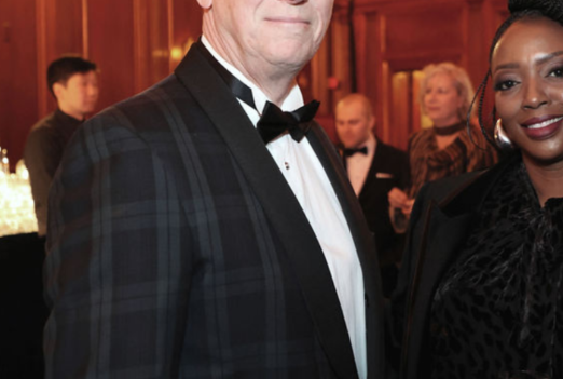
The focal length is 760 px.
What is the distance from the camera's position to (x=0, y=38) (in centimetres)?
612

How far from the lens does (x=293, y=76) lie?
4.69 feet

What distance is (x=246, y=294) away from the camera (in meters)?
1.22

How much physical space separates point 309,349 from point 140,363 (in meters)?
0.29

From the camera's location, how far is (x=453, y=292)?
174cm

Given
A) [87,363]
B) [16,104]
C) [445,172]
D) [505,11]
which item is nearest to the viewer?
[87,363]

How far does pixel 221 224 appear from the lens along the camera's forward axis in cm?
122

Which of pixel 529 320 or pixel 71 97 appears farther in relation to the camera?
pixel 71 97

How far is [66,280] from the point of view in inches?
45.6

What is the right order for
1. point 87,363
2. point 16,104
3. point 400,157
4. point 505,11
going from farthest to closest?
point 505,11
point 16,104
point 400,157
point 87,363

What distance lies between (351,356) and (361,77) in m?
8.59

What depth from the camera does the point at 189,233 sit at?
1188 millimetres

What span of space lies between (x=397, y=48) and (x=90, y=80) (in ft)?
17.2

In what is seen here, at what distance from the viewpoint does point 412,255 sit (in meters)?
1.92

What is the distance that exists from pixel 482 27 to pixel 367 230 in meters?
7.65

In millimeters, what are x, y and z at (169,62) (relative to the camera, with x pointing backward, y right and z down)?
(-7675, -1123, -1286)

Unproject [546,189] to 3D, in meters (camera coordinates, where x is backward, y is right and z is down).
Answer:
(-1.74, 0.62, 0.00)

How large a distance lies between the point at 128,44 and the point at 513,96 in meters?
6.07

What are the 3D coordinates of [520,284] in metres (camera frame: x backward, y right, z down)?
(-1.65, 0.52, 0.21)

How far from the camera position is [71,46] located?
6684 millimetres

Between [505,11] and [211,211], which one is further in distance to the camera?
[505,11]

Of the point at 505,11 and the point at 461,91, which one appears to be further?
the point at 505,11

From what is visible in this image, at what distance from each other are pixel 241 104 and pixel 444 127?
2780mm
